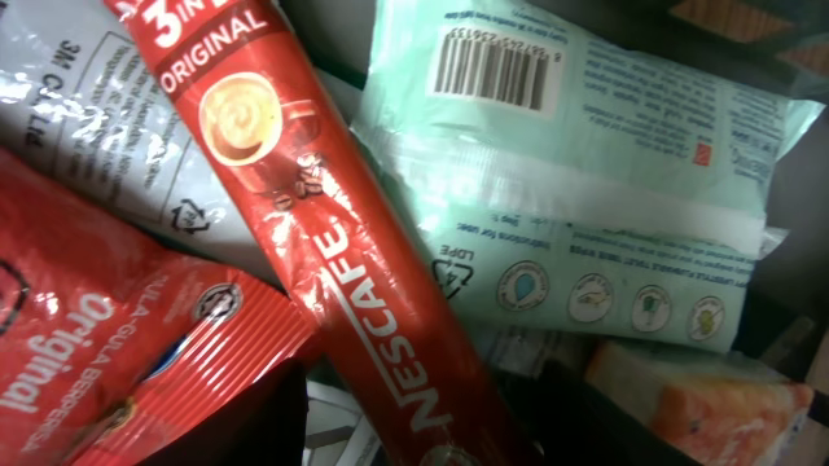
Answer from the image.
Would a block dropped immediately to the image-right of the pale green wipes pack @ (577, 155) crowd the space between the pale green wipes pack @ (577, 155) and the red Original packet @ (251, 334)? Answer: no
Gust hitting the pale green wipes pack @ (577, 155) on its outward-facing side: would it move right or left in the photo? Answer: left
